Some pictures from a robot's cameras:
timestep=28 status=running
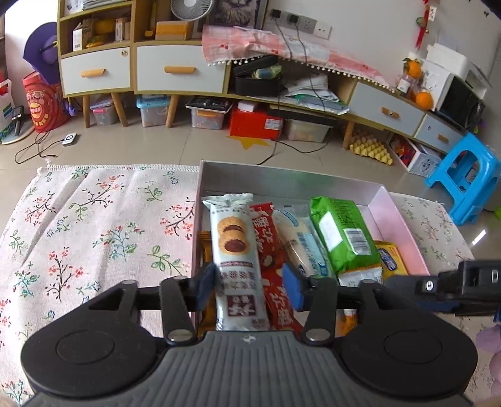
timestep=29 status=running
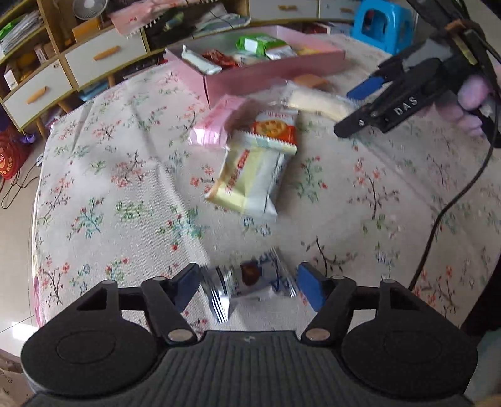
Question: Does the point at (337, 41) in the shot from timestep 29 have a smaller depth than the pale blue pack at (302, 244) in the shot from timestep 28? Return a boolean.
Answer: false

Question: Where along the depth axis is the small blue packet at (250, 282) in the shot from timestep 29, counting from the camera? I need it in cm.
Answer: 15.2 cm

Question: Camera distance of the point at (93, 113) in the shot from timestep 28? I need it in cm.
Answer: 89.0 cm

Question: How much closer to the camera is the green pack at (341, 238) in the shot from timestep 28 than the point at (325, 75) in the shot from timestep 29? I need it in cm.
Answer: 10.7 cm

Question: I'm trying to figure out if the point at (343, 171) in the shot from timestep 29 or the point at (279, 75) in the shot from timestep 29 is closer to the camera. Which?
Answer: the point at (343, 171) in the shot from timestep 29

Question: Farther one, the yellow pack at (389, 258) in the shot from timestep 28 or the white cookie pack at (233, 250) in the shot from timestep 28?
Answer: the yellow pack

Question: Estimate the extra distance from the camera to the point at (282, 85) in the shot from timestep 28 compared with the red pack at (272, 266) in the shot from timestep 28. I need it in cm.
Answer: 66.9 cm

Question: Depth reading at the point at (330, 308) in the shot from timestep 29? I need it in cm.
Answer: 7.4 cm

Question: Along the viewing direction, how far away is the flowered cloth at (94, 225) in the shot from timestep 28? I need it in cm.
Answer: 21.5 cm

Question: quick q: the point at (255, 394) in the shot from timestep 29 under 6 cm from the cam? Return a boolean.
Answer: true

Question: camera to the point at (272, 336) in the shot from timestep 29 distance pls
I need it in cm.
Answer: 6.0 cm

